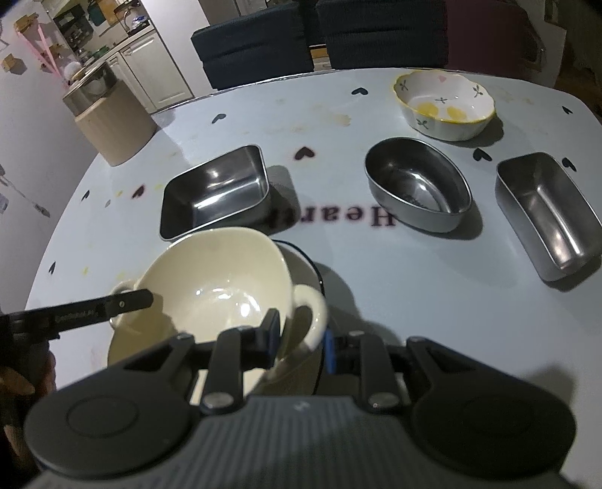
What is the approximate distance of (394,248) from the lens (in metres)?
0.268

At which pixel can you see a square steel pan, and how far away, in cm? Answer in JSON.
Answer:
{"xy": [214, 192], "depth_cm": 35.9}

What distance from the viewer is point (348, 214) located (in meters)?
0.299

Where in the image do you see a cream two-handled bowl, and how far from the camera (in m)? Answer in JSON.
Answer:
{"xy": [218, 285], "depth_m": 0.225}

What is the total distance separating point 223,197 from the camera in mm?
358

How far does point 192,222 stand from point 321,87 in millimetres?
329

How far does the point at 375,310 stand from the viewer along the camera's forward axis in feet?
0.802

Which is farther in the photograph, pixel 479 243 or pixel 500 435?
pixel 479 243

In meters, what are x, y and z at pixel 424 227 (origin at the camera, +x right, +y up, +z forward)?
(0.120, 0.029, 0.254)

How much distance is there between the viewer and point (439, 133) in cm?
30.4

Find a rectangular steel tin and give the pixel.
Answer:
(545, 210)

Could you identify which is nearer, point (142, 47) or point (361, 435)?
point (361, 435)

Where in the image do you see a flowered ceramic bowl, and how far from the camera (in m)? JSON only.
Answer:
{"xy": [444, 101], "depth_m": 0.350}

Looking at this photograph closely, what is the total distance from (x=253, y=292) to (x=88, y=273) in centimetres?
35.6

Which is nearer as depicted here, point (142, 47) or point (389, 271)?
point (389, 271)

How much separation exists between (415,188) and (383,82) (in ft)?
0.870

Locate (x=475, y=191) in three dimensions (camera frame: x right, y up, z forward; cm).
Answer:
(20.1, 7.5, 27.4)

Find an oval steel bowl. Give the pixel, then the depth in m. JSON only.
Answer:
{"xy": [418, 184], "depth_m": 0.288}

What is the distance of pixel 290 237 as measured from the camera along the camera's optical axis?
0.991 ft

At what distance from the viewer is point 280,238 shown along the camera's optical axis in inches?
12.00

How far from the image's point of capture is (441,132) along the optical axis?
301mm

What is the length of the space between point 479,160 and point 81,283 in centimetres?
62.7
